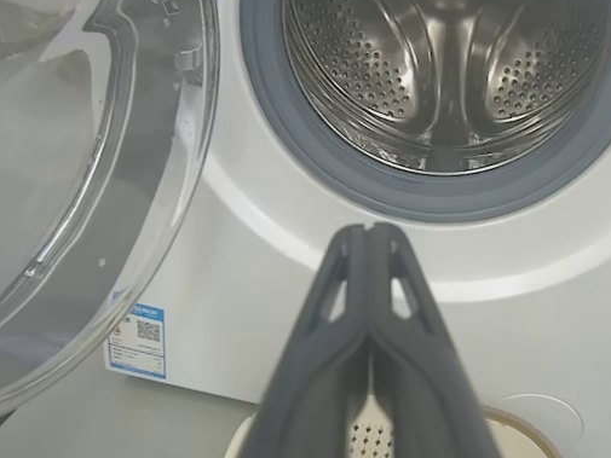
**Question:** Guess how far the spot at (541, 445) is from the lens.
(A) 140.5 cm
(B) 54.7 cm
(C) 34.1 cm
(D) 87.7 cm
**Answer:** (B)

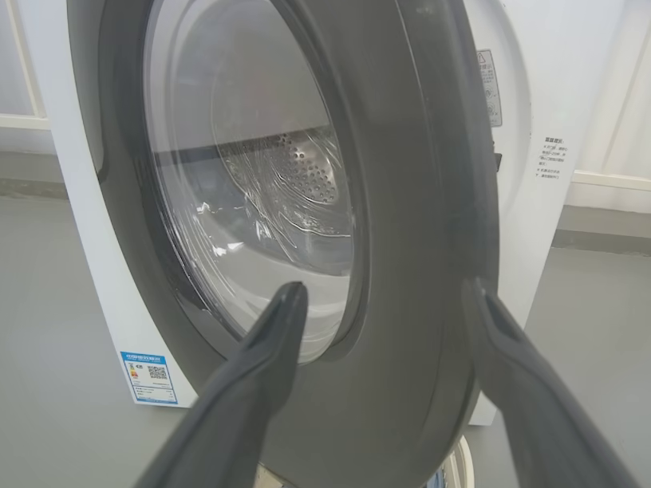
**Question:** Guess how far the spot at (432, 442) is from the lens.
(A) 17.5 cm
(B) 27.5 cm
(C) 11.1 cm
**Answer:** (A)

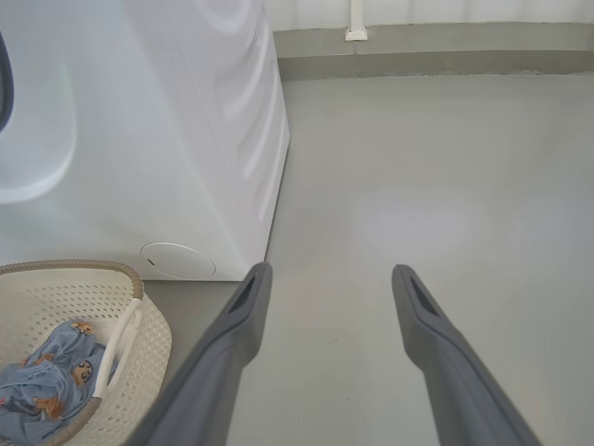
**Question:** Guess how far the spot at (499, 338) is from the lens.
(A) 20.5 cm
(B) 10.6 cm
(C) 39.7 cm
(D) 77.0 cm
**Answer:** (C)

